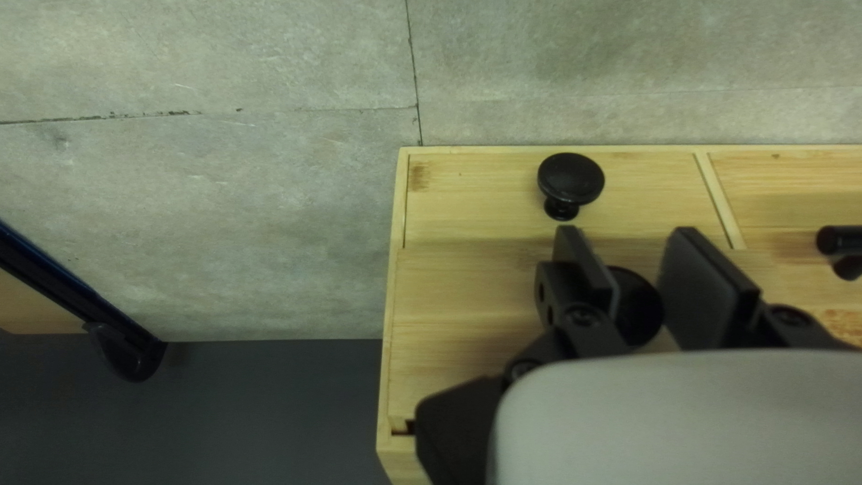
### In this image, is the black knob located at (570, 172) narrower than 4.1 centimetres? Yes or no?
Yes.

